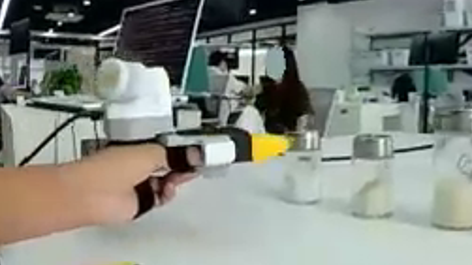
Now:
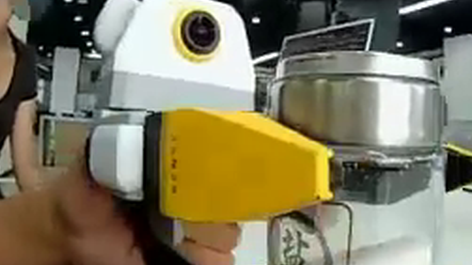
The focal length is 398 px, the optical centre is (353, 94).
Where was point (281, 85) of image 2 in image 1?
moved
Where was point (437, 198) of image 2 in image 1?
moved
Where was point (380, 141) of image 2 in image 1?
moved
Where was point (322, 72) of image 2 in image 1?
moved
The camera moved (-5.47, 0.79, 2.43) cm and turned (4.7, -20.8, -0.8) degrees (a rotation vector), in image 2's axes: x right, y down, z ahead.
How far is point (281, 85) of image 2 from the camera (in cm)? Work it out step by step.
Same point in image 1: it moved, so can't triangulate
Depth by eye ≈ 9.6 cm
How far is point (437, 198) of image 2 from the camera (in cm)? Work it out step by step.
Same point in image 1: it moved, so can't triangulate
Depth by eye ≈ 9.4 cm
